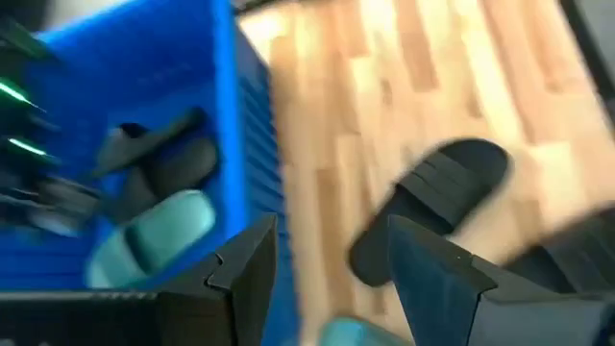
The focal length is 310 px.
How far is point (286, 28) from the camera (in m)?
0.640
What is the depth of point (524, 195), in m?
0.407
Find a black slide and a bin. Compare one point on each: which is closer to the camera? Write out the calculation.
Black slide: pixel (457, 174), depth ~ 39.5 cm
Bin: pixel (157, 58), depth ~ 57.5 cm
Depths: 39.5 < 57.5
Closer: black slide
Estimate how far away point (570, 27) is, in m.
0.442
